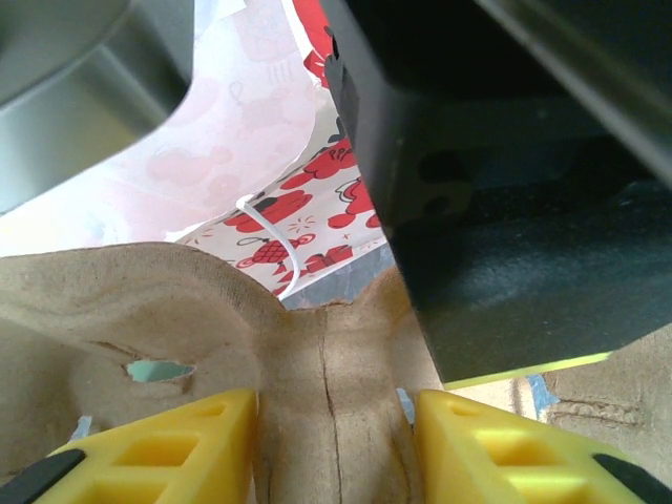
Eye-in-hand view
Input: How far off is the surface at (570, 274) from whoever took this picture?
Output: 4.6 centimeters
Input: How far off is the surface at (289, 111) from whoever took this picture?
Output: 35.4 centimeters
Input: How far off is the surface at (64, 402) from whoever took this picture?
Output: 11.3 centimeters
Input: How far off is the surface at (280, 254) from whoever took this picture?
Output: 33.3 centimeters
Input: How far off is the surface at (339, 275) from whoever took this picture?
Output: 43.2 centimeters
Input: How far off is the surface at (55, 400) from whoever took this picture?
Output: 11.0 centimeters
